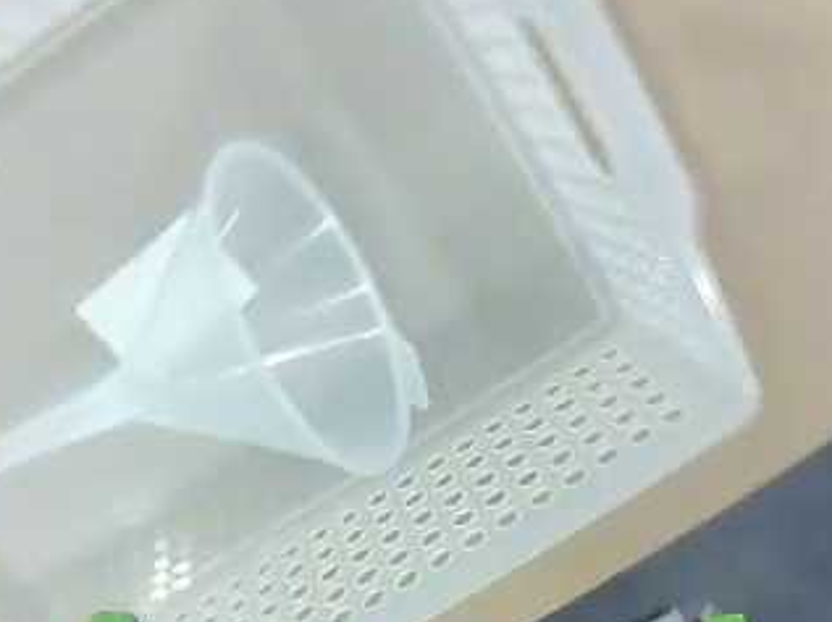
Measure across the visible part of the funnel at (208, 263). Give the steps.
Actual size ≈ 9.2 cm
Edge pixels: (208, 166), (208, 436)
Apparent size = 436 − 166 = 270 px
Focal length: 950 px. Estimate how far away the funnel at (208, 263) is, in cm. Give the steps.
Distance from the camera = focal length × actual size ÷ apparent size = 950 × 9.2 ÷ 270 = 32.4 cm
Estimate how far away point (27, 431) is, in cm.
31.2
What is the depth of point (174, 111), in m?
0.29
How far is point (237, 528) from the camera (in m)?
0.34
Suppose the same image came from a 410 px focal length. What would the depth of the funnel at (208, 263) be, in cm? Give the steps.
Distance from the camera = focal length × actual size ÷ apparent size = 410 × 9.2 ÷ 270 = 14.0 cm
